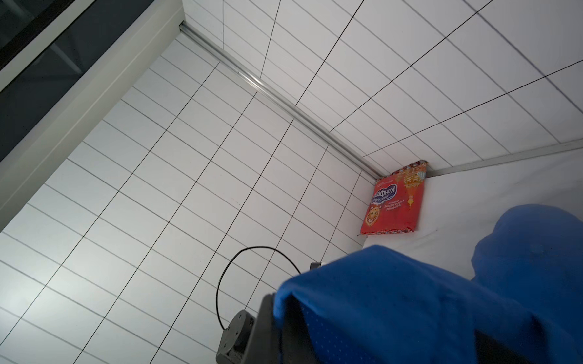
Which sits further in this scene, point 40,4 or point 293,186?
point 40,4

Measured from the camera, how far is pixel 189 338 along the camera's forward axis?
0.637m

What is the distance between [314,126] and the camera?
0.851 meters

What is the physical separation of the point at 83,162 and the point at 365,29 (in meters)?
0.813

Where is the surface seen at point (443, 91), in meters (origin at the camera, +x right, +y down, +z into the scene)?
(0.333, -0.187, 0.505)

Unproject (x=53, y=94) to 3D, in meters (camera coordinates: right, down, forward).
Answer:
(-1.920, -0.656, 1.648)

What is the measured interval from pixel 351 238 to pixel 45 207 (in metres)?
0.955

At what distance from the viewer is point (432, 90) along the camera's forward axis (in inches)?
20.25

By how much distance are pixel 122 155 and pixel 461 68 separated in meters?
0.881

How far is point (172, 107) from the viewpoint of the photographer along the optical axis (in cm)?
71.0

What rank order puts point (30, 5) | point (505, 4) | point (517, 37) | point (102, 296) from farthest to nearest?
point (30, 5)
point (102, 296)
point (517, 37)
point (505, 4)

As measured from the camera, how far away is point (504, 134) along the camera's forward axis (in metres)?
0.516

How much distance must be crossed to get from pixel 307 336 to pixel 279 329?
1.0cm

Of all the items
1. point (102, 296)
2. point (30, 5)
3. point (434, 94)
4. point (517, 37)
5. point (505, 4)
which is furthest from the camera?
point (30, 5)

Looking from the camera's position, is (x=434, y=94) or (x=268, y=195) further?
(x=268, y=195)

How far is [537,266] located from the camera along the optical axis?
31.4cm

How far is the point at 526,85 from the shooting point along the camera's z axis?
0.420 metres

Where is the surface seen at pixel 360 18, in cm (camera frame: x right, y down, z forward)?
(14.1, -31.4, 45.7)

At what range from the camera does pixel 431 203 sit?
2.109 ft

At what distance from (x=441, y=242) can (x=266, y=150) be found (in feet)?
1.863

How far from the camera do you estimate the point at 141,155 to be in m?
0.659

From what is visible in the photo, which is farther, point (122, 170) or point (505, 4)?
point (122, 170)

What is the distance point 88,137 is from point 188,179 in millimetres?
302
